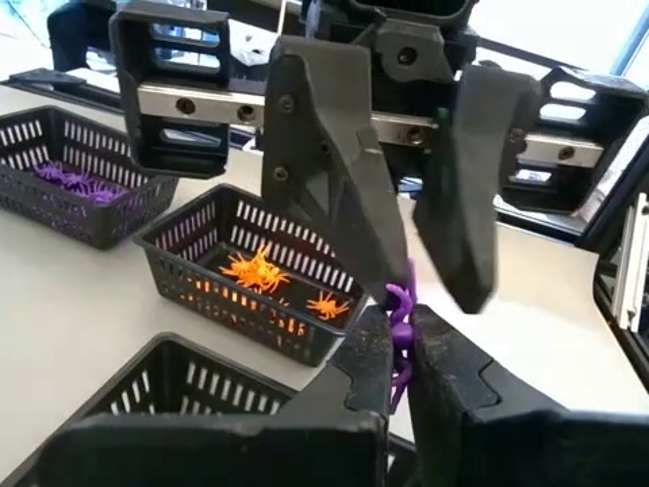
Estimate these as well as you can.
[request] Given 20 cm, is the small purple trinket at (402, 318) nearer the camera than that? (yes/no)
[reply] yes
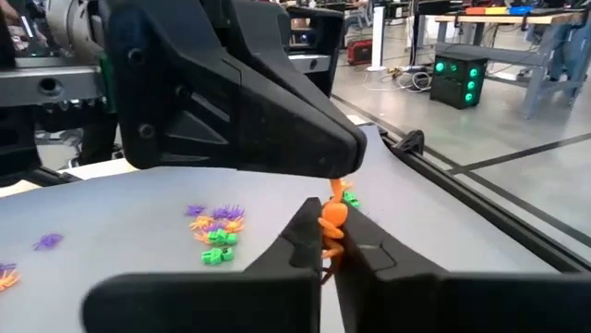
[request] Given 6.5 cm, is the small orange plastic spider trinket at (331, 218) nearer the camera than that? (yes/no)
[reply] no
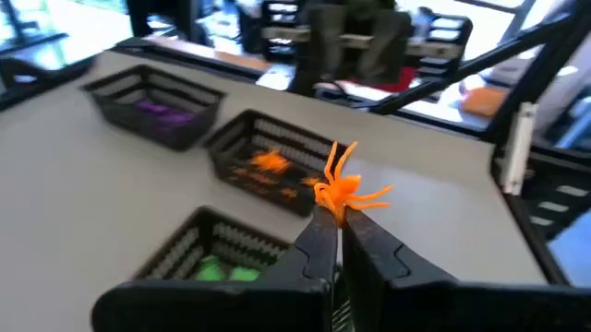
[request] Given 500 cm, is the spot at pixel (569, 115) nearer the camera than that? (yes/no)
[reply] yes
